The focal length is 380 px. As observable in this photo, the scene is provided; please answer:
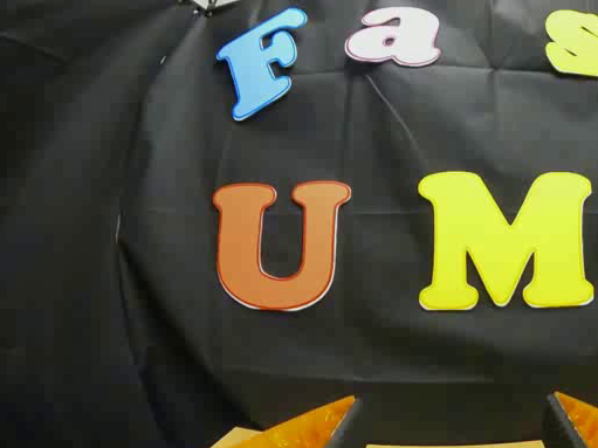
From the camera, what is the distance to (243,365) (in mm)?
751

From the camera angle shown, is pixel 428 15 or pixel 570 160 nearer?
pixel 570 160

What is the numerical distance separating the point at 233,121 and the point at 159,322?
1.705 feet

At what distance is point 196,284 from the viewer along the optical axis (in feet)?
2.606

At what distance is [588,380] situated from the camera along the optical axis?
1.619 ft

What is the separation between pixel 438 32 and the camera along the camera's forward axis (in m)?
0.700

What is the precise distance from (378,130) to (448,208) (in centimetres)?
22.8

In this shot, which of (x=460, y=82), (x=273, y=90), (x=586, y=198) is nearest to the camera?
(x=586, y=198)

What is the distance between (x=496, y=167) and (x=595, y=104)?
0.285 metres

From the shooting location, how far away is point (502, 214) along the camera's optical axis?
1.981 ft

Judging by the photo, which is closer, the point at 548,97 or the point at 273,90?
the point at 548,97

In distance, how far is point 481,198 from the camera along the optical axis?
2.039ft

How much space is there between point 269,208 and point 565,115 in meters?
0.641

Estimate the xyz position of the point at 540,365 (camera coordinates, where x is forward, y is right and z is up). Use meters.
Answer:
(0.536, 0.422, -0.304)

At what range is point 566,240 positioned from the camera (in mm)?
550

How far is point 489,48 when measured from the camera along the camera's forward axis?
0.655 metres

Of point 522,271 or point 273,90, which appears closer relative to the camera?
point 522,271

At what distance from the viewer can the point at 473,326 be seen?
595 mm

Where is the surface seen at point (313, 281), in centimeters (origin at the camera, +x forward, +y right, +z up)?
(71.7, 2.5, -12.3)

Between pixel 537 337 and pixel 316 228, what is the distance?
0.483 m

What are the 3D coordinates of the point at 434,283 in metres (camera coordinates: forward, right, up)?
(0.633, 0.241, -0.123)

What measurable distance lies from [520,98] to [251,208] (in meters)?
0.604

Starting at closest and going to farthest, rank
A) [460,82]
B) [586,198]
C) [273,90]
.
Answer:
[586,198]
[460,82]
[273,90]
